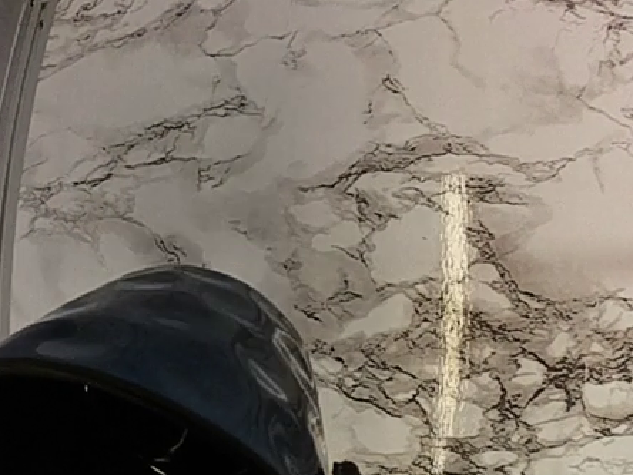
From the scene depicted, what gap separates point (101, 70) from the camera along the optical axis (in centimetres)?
29.4

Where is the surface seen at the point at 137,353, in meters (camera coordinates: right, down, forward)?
(-0.030, 0.019, 0.075)

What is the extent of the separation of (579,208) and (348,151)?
0.137 m

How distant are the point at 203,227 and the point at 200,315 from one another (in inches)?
6.91

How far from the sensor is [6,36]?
1.134 ft

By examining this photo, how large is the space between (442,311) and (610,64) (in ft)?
0.624

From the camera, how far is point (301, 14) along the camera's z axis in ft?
0.919

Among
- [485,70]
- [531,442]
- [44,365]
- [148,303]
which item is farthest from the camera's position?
[485,70]

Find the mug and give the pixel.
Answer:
(131, 410)

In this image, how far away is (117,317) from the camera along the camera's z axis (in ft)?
0.283

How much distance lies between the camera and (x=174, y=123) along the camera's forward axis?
0.281 m

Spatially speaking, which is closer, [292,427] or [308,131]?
[292,427]

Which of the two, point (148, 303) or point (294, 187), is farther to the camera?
point (294, 187)

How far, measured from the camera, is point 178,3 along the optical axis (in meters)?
0.292

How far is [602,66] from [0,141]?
1.435 feet

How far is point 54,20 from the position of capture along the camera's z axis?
307mm

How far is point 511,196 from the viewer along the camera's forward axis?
252 millimetres

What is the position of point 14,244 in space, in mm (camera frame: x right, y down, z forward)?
(-208, 5, 287)
